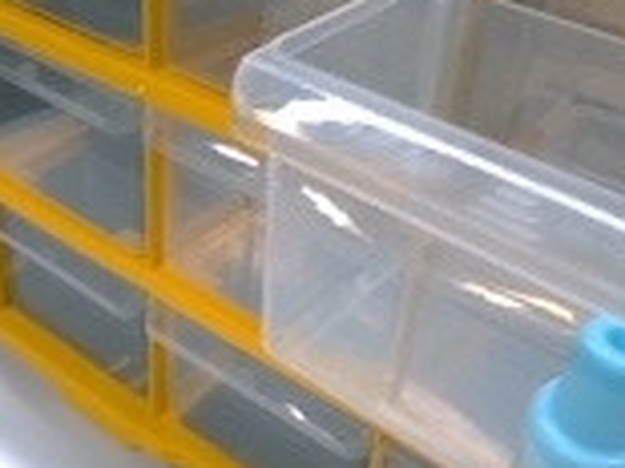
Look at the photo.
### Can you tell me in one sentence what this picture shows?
It shows a slightly blurry close-up of a yellow-framed storage unit with clear drawers, one of them pulled out, and part of a light blue object in the lower right corner.

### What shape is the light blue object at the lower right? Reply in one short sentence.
It is roughly cylindrical, with a narrower top stepping out to a wider part below.

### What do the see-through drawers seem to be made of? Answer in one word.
Plastic

### Range to the spot at [10, 389]? Answer in inches.
18.8 in.

### Estimate how far from the lens the blue plastic fitting at [594, 417] is. Answer in inches.
6.6 in.

